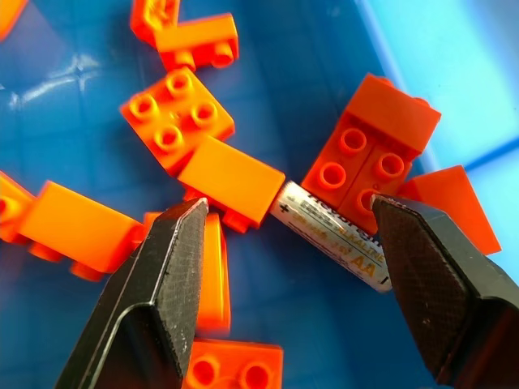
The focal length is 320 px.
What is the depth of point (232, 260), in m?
0.114
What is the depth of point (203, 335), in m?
0.102
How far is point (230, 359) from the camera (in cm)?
9.4
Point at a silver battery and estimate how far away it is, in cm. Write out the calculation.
Pixel: (303, 212)
Endpoints: (326, 253), (349, 221)
Size in pixels = sqrt((349 - 326)**2 + (253 - 221)**2) = 39 px
Physical size ~ 1.4 cm
Distance = focal length * physical size / size in pixels = 320 * 1.4 / 39 = 11.5 cm
